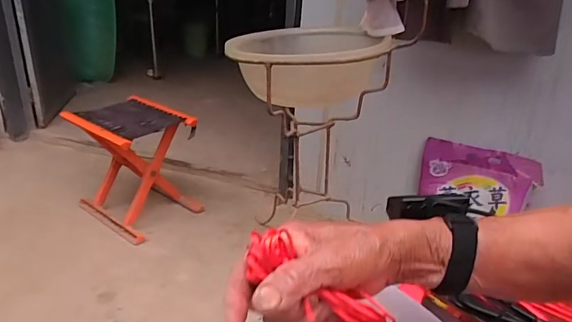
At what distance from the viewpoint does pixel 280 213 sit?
4.329ft

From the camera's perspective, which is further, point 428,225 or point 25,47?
point 25,47

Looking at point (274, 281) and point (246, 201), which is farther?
point (246, 201)

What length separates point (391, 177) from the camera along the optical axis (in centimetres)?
118.4

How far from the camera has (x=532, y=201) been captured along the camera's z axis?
1120 millimetres

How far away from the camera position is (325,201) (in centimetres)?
106.6

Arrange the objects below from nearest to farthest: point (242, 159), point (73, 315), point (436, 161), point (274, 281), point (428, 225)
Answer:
point (274, 281)
point (428, 225)
point (73, 315)
point (436, 161)
point (242, 159)

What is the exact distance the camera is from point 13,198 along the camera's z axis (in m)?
1.457

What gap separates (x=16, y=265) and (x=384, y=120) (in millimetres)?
1037

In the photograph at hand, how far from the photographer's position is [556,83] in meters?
1.008

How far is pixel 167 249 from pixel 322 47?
0.707 m

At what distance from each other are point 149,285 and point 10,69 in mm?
1321

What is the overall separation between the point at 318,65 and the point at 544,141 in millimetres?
672

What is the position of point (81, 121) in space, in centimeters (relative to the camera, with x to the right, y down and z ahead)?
(-59.1, -11.5, 124.9)

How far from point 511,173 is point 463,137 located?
0.494 ft

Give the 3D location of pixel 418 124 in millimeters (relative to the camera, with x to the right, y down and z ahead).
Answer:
(331, -92, 1076)

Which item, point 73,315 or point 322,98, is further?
point 73,315

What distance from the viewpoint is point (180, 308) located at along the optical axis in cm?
103.2

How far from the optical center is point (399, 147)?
1.117 m

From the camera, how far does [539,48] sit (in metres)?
0.955

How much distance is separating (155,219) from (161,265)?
219 millimetres

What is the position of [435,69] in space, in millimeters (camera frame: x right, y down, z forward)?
(342, -209, 985)

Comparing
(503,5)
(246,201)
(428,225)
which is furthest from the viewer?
(246,201)
